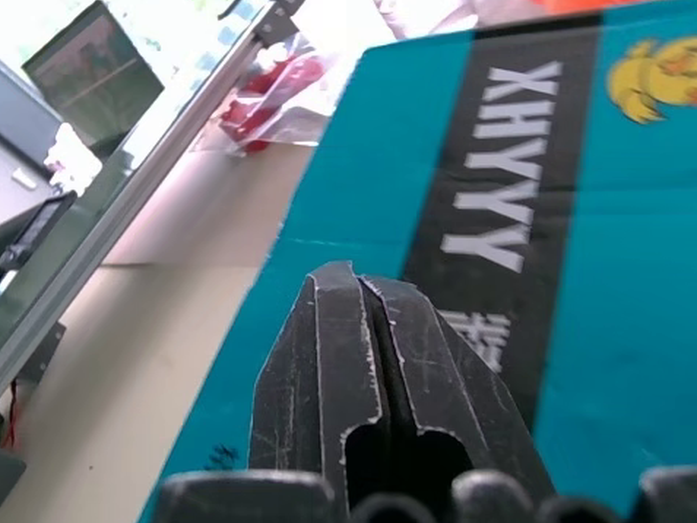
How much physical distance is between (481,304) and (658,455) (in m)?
0.049

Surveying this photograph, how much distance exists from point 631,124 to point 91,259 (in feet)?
1.250

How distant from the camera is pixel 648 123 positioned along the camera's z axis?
15.5 centimetres

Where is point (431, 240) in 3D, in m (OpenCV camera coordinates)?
(0.023, -0.006, 0.162)

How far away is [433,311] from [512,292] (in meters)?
0.067

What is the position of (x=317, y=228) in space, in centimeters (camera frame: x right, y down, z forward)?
(-1.0, -1.1, 19.0)

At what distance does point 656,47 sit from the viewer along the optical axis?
0.550 feet

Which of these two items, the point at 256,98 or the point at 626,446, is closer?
the point at 626,446

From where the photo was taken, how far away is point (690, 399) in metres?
0.113

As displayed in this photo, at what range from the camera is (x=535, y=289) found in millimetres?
138

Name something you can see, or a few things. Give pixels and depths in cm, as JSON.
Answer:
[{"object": "lid", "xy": [615, 205], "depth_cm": 14.4}]

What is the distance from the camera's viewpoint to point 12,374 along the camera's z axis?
0.395 meters

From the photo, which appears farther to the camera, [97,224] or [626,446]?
[97,224]

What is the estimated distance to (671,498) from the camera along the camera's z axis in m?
0.055

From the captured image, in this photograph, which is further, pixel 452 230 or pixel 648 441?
pixel 452 230

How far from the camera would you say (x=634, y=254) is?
13.4cm

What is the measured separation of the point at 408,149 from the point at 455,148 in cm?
1.7

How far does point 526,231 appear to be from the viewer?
150 millimetres
